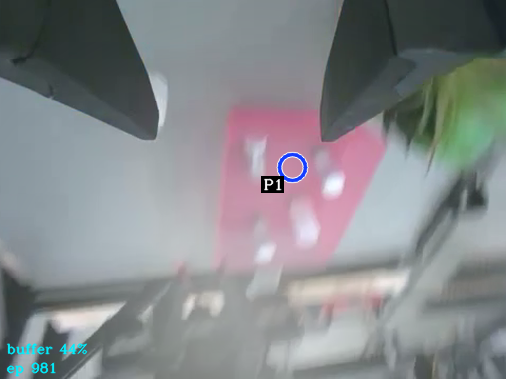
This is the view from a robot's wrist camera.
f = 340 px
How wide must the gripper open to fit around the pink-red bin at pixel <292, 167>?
around 0.191m

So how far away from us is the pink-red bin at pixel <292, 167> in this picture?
around 0.469m

